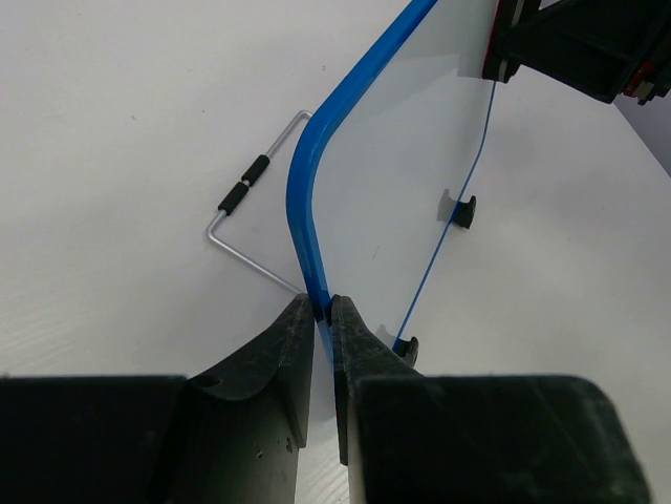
The z-distance from the camera to the spot at column 536, row 190 is 44 cm.
The straight-line distance between the spot at column 536, row 190 and the spot at column 146, row 224 is 39 cm.
The range from the camera to the spot at column 128, row 361 is 24 cm.
The range from the camera to the spot at column 143, row 135 is 29 cm.
Measured in 3D, the distance from the spot at column 414, row 406 to the spot at column 228, row 261 is 26 cm.
The photo places the spot at column 146, row 224 at a depth of 27 cm.
